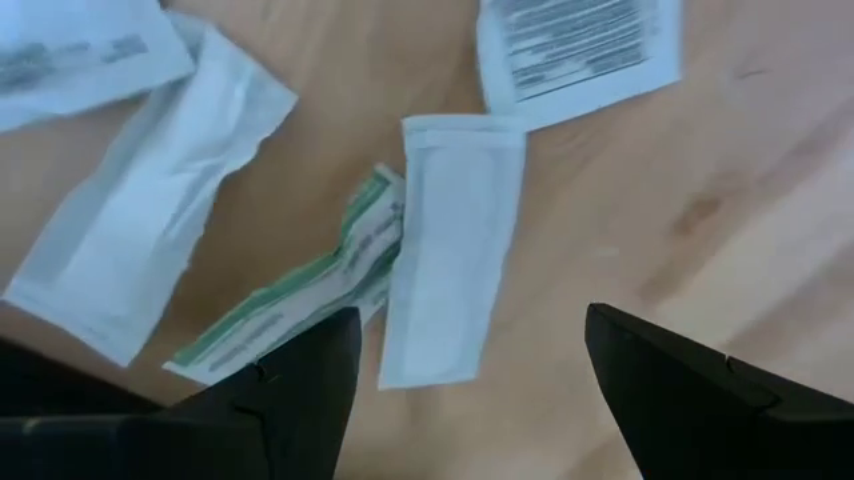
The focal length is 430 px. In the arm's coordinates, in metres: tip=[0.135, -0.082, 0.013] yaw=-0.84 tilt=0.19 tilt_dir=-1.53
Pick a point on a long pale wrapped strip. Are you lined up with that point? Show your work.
Long pale wrapped strip: pixel (447, 268)
Going straight down, the gripper lands at: (456, 283)
Offset right in the picture ≈ -0.003 m
Offset up in the picture ≈ 0.005 m
Picture right, in the arm's axes = (cos(yaw), sin(yaw)) = (cos(-0.84), sin(-0.84)) = (0.667, -0.745)
Picture up, in the arm's axes = (-sin(yaw), cos(yaw)) = (0.745, 0.667)
Move = offset right · picture right + offset up · picture up = -0.003 · (0.667, -0.745) + 0.005 · (0.745, 0.667) = (0.002, 0.006) m
Goal = tip + move = (0.135, -0.082) + (0.002, 0.006) = (0.137, -0.076) m
Distance to move = √(0.002² + 0.006²) = 0.006 m
Lined up (within 0.02 m)? 0.006 < 0.02, so yes
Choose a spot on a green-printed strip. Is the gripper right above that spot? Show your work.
Green-printed strip: pixel (295, 300)
Going straight down, the gripper lands at: (456, 283)
Offset right in the picture ≈ -0.047 m
Offset up in the picture ≈ -0.003 m
Picture right, in the arm's axes = (cos(yaw), sin(yaw)) = (cos(-0.84), sin(-0.84)) = (0.667, -0.745)
Picture up, in the arm's axes = (-sin(yaw), cos(yaw)) = (0.745, 0.667)
Move = offset right · picture right + offset up · picture up = -0.047 · (0.667, -0.745) + (-0.003) · (0.745, 0.667) = (-0.034, 0.033) m
Goal = tip + move = (0.135, -0.082) + (-0.034, 0.033) = (0.101, -0.049) m
Distance to move = √((-0.034)² + 0.033²) = 0.047 m
Lined up (within 0.02 m)? 0.047 ≥ 0.02, so no
